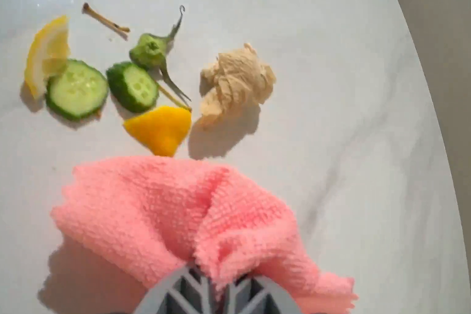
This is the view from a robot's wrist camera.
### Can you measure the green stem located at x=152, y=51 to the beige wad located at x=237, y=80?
Roughly 51 millimeters in a straight line.

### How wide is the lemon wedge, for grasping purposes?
The lemon wedge: about 17 millimeters.

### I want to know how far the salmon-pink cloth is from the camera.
116 millimeters.

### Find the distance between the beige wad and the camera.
That's 173 millimeters.

